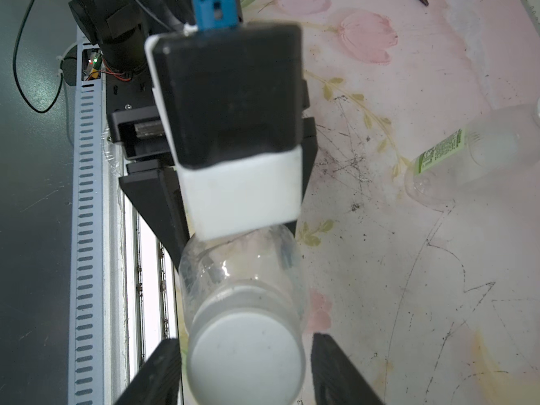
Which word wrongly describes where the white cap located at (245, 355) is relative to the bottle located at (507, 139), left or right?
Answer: right
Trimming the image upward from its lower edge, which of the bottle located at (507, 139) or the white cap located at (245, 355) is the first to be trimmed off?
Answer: the white cap
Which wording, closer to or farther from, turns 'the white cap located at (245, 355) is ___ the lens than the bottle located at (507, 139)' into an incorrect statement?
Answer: farther from
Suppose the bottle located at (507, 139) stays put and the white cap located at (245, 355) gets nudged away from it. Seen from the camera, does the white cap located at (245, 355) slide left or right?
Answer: left
